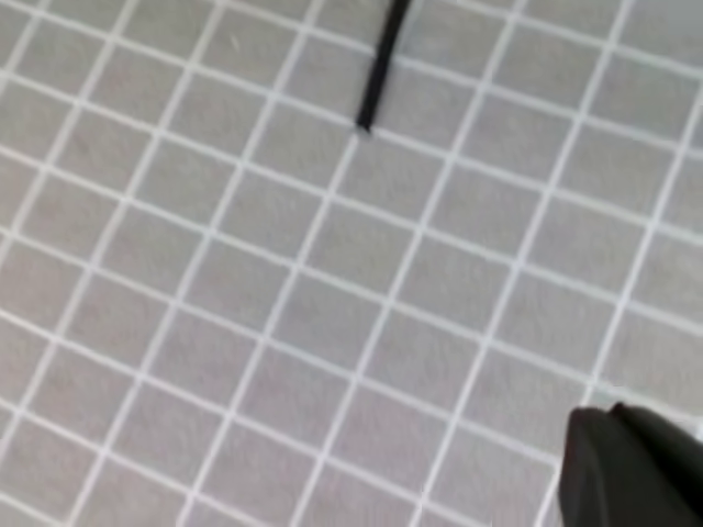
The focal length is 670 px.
Camera-to-spot at pixel (119,180) range, in centimeters? No need to be exact. Number only. 35
Give me the range from the camera to the spot at pixel (586,318). Measure in centimeters. No need to be exact. Number only. 31
Could you estimate how far the spot at pixel (69,348) is from the camera, in centimeters? No need to be exact. Number only. 34
What's the range from the camera to the spot at pixel (143,112), in centimeters? No need to be exact. Number only. 36
Range to the spot at pixel (460,489), in centimeters? No need to be exact. Number only. 30
If I'm looking through this camera, how far away is the spot at pixel (175,332), in centimeters? No need to be exact. Number only. 34
How far into the scene is the spot at pixel (261,348), counting from the camera, in centimeters? No need to be exact. Number only. 33
The spot at pixel (261,348) from the spot at pixel (586,318), distance, in centimeters? No need to be exact. Number only. 15
